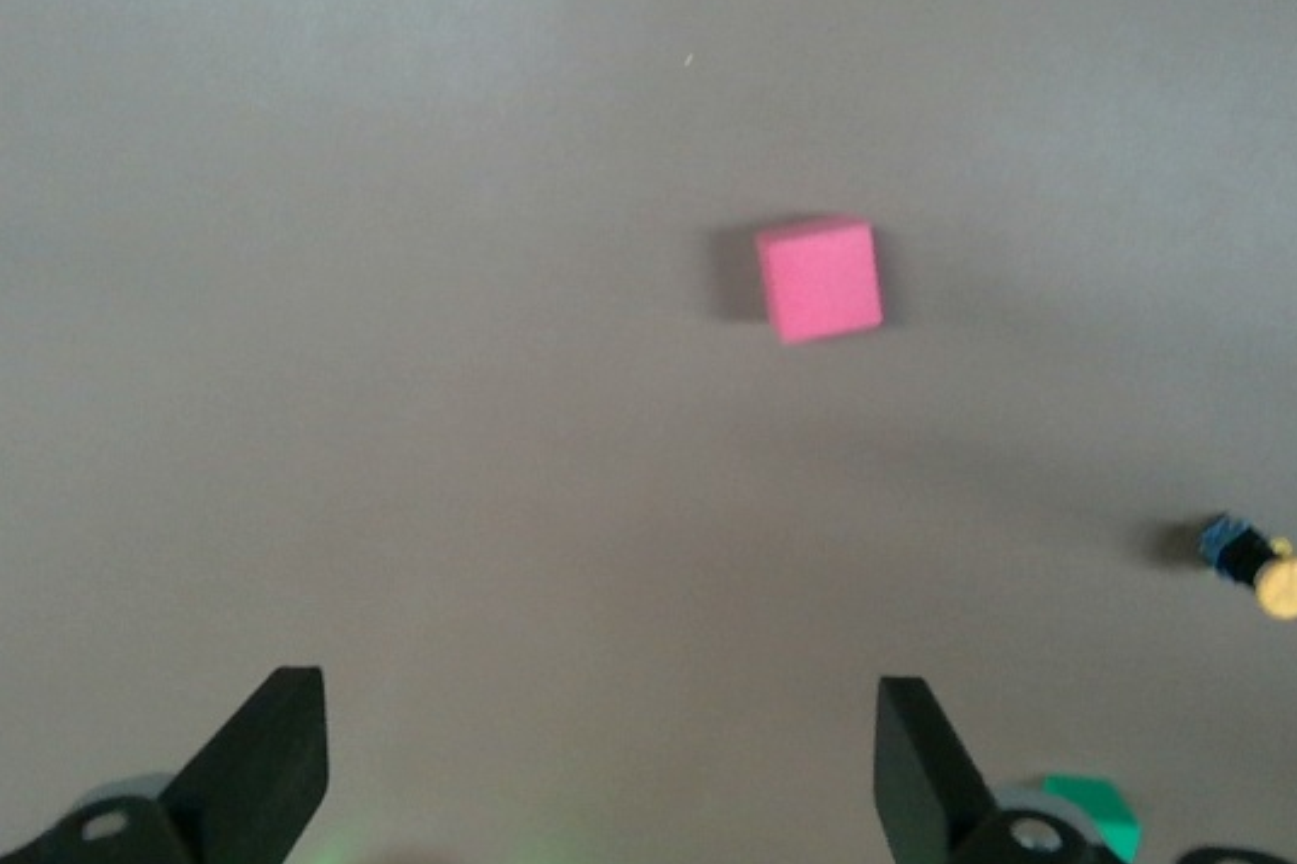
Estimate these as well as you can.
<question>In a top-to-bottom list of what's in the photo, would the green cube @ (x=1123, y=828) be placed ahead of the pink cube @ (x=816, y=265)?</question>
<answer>no</answer>
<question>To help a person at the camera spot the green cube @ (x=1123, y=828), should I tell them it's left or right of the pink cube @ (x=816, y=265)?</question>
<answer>right</answer>
